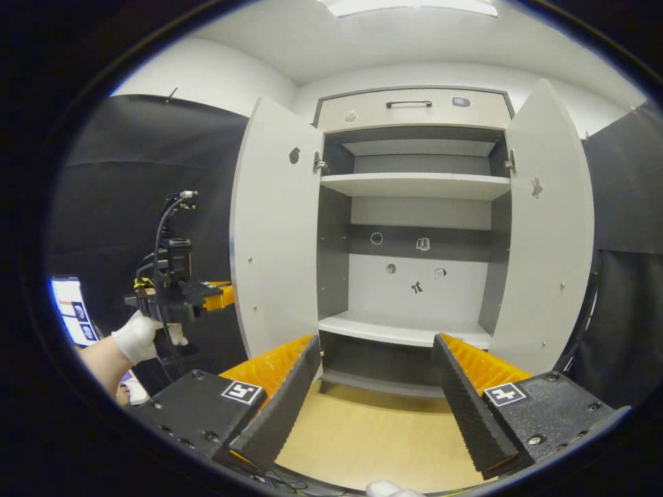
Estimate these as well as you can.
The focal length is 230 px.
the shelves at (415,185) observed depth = 506 millimeters
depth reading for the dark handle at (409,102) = 424 millimeters
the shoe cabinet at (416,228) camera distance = 733 millimeters
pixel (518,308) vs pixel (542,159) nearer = pixel (542,159)
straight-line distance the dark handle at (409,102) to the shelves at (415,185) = 262 millimeters
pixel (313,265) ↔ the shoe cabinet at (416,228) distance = 400 millimeters
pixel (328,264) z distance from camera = 677 millimeters
